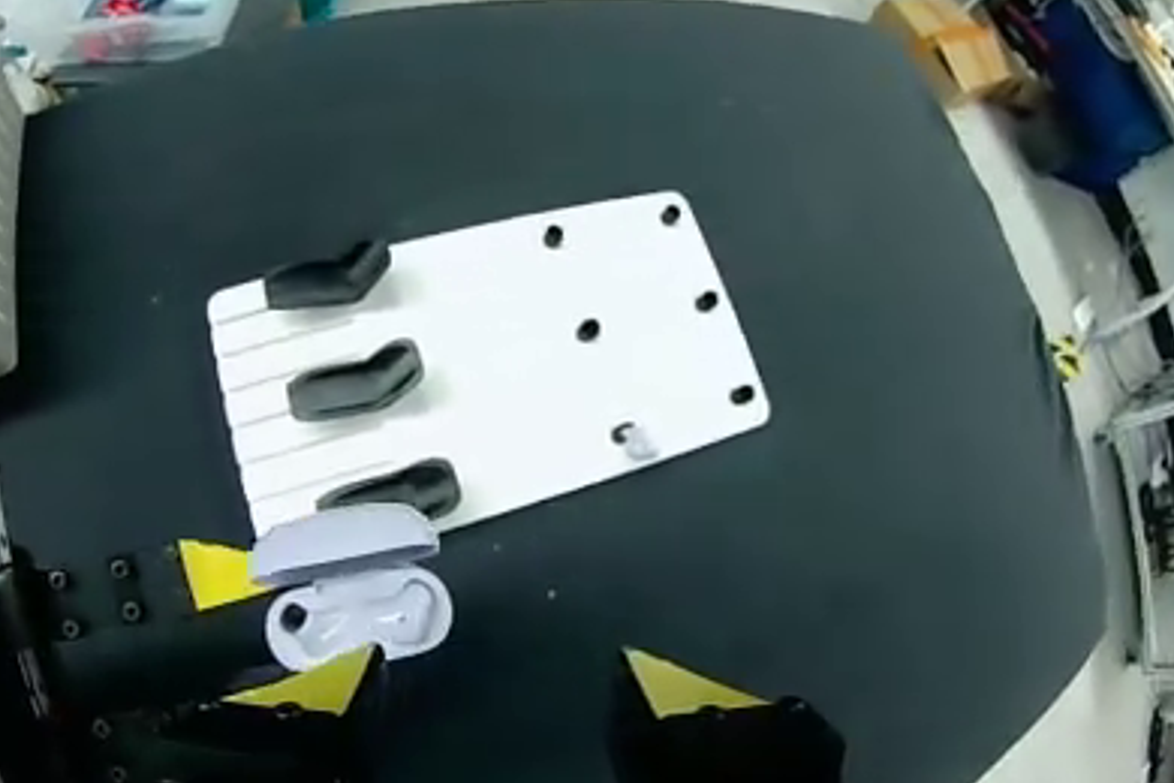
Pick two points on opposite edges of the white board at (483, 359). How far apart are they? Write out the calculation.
Physical size ≈ 16.1 cm
Endpoints: (449, 232), (524, 508)
Apparent size = √((524 - 449)² + (508 - 232)²) = 286 px
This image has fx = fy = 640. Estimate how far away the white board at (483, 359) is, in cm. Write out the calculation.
Depth = focal length × physical size / apparent size = 640 × 16.1 / 286 = 36.0 cm
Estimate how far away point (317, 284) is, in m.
0.313
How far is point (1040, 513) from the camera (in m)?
0.401
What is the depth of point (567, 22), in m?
0.418
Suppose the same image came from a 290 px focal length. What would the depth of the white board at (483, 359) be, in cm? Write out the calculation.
Depth = focal length × physical size / apparent size = 290 × 16.1 / 286 = 16.3 cm
